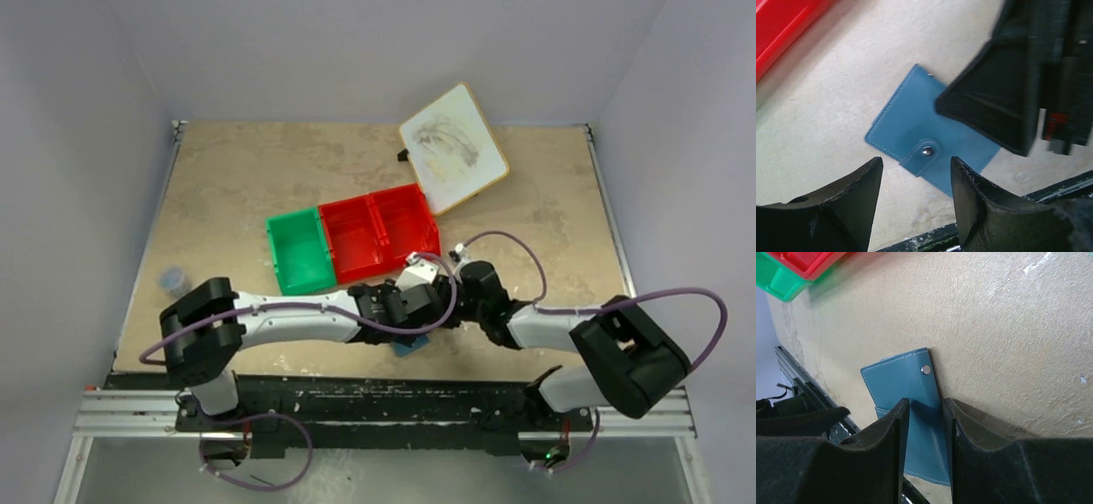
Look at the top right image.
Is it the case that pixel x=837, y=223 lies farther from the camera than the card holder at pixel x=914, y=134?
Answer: Nope.
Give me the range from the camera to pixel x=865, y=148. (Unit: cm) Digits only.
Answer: 20.1
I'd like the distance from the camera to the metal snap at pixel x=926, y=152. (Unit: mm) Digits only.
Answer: 181
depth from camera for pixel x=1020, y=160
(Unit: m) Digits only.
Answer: 0.203
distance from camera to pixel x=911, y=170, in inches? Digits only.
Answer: 7.3
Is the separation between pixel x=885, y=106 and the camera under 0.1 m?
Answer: Nope.
